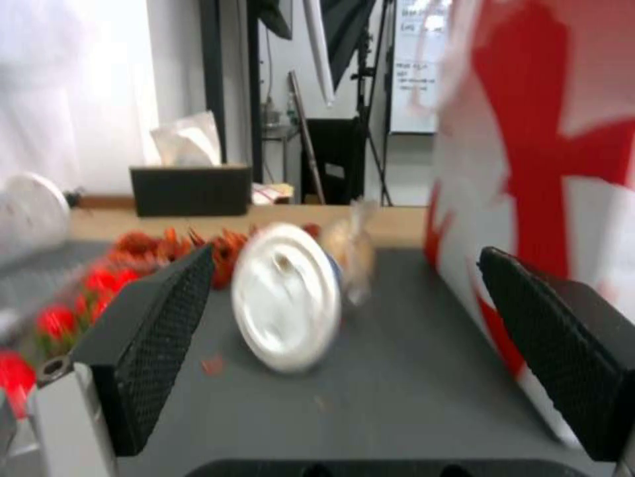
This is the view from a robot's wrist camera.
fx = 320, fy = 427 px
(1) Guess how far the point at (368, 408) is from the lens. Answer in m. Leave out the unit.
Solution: 0.239
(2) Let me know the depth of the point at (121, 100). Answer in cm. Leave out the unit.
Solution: 67.7
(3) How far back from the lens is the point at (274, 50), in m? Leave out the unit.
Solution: 2.561
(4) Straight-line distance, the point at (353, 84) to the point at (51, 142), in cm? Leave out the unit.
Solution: 218.3
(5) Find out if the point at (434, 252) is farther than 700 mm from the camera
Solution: no
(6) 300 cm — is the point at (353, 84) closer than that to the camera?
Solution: yes
